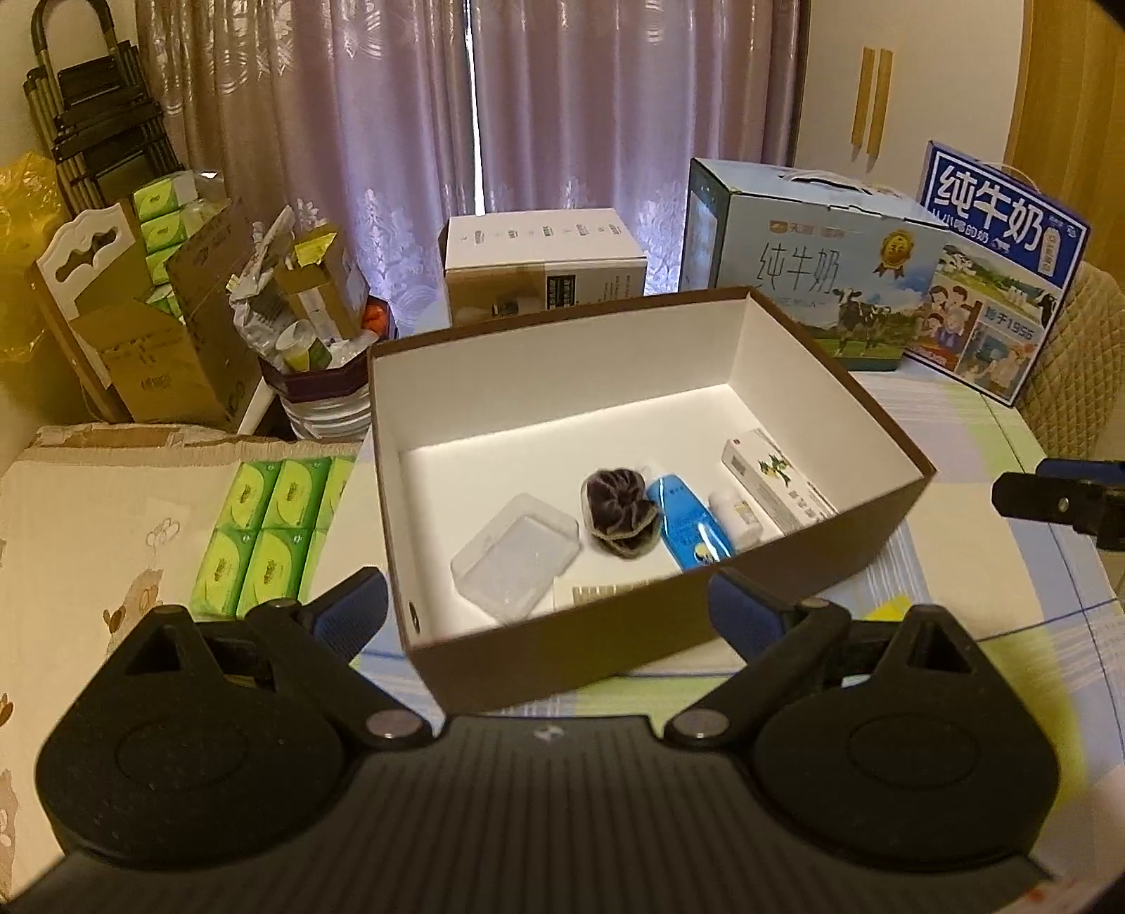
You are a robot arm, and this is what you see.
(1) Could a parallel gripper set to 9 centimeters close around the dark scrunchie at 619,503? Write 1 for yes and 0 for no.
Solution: 1
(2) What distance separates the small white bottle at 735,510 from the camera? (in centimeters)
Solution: 37.8
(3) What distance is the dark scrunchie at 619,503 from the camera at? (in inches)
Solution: 14.8
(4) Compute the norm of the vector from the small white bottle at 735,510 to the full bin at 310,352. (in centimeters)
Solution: 82.4
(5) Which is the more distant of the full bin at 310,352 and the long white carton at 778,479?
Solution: full bin
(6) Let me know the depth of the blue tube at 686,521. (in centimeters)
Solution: 38.2
